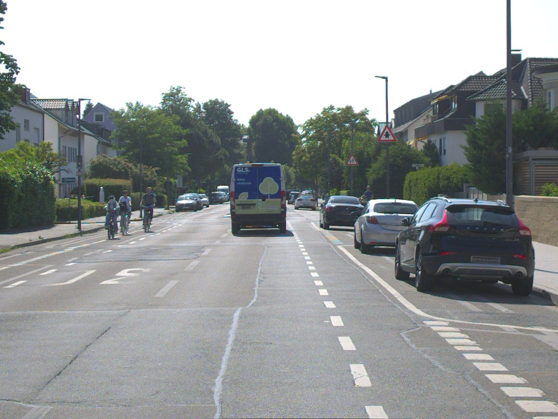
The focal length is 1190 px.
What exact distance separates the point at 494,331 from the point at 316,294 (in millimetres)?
4585

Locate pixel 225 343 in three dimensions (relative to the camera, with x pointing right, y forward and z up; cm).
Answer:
(-54, 1203, -134)

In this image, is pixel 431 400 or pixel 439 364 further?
pixel 439 364

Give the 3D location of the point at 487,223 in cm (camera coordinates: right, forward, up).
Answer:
(311, 1779, -20)

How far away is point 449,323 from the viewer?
14171mm

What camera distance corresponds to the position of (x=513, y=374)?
1027cm

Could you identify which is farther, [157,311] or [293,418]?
[157,311]

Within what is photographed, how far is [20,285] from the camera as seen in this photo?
68.0ft

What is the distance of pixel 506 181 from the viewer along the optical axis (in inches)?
1538

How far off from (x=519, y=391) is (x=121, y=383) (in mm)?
3174

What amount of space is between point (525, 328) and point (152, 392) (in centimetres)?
611

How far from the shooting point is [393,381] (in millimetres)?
9860

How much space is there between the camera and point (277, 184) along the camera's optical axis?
4298 cm

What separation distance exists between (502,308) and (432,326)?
2995mm

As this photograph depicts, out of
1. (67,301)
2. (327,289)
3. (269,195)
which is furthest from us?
(269,195)

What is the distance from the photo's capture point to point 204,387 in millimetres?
9500

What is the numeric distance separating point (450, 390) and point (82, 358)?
359cm

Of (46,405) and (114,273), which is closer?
(46,405)

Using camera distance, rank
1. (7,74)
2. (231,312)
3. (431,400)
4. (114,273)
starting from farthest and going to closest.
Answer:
(7,74), (114,273), (231,312), (431,400)

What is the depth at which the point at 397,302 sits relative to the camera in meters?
16.6

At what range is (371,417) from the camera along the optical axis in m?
8.26

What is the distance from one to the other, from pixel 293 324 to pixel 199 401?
4911mm

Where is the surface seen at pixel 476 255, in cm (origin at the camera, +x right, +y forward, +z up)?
(292, 1762, -67)
